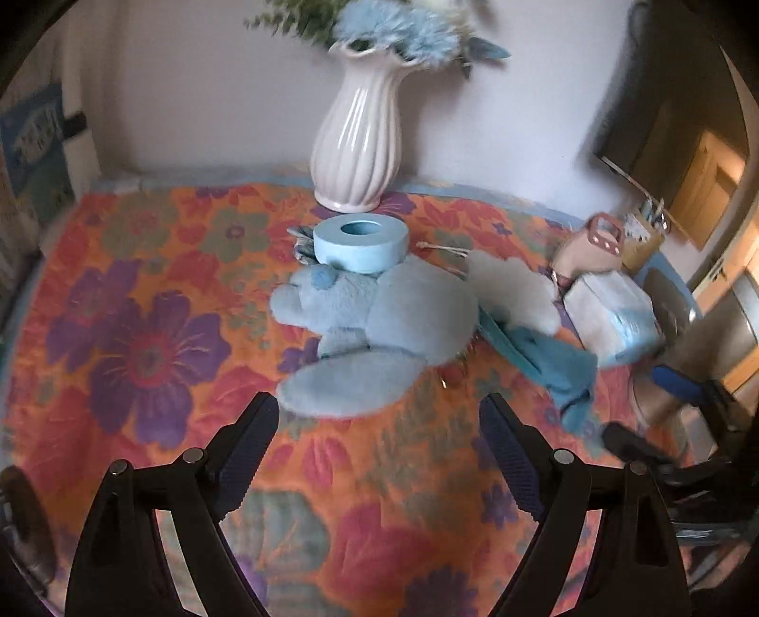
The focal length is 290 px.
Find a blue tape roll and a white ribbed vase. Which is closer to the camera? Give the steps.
Blue tape roll: at (361, 240), depth ≈ 17.9 cm
White ribbed vase: at (356, 141), depth ≈ 22.1 cm
Compare the depths: 17.9 < 22.1
Closer: blue tape roll
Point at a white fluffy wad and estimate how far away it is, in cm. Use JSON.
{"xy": [517, 290], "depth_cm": 21.1}
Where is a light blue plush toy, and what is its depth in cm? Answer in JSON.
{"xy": [374, 328], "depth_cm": 16.1}
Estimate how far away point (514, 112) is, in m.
0.32
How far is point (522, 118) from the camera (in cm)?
32.9
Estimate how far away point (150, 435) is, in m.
0.12
